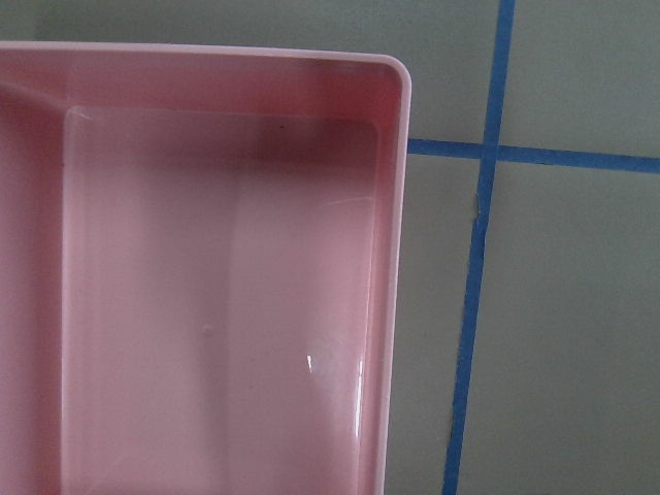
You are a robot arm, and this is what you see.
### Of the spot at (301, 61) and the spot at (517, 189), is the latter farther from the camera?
Yes

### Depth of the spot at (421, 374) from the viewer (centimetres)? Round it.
34 cm

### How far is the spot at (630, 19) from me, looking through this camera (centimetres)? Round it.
31 cm

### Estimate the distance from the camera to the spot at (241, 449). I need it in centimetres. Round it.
35 cm

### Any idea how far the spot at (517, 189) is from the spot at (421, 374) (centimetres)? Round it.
14 cm

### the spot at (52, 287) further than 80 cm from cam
No

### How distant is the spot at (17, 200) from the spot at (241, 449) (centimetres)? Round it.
23 cm

